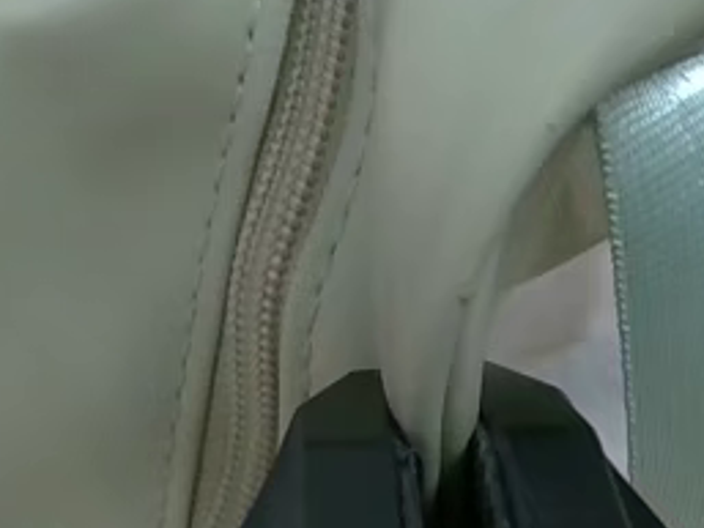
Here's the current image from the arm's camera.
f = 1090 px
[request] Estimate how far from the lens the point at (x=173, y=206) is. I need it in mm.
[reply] 119 millimetres.
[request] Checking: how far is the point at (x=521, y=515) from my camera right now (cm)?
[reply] Estimated at 7.1 centimetres.
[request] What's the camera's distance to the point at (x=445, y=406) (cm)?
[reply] Looks like 8.4 centimetres.
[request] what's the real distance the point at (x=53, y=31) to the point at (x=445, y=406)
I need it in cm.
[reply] About 6.4 centimetres, straight-line.
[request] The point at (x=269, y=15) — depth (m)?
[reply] 0.111 metres.
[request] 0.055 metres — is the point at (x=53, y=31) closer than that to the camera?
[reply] No
